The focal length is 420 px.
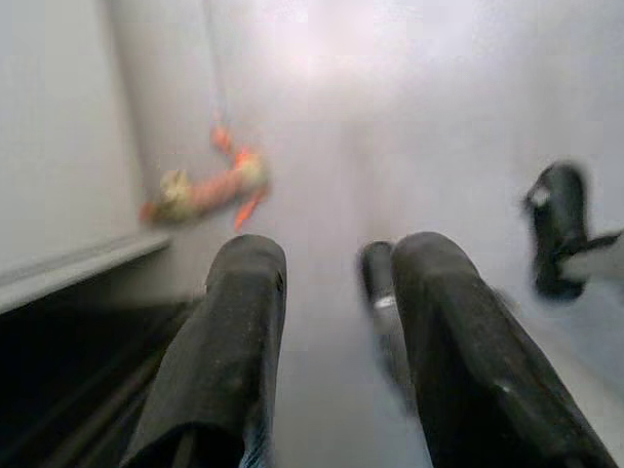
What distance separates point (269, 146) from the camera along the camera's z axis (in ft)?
2.116

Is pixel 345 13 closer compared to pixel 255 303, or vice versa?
pixel 255 303

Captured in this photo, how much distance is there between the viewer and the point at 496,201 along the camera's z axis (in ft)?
2.066

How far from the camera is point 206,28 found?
0.633 meters

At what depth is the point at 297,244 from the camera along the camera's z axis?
26.06 inches

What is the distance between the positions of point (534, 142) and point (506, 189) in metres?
0.078

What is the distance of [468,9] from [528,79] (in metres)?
0.132

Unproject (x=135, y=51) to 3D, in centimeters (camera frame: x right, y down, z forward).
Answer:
(-27.2, -28.1, 64.3)

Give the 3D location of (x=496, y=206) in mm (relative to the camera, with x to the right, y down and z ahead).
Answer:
(278, -41, 632)

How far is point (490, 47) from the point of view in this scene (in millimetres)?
603

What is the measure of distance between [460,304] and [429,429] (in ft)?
0.089

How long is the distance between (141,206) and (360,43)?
0.401 meters

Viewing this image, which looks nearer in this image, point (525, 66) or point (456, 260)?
point (456, 260)

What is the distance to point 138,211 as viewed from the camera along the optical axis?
596mm

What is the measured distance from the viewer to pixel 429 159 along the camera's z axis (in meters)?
0.628

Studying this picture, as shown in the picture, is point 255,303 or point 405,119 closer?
point 255,303

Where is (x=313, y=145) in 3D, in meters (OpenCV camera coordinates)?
(0.002, -0.135, 0.640)

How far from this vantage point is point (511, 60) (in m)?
0.603

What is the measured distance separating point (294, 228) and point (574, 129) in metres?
0.437

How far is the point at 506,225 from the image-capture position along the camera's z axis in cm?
63.6
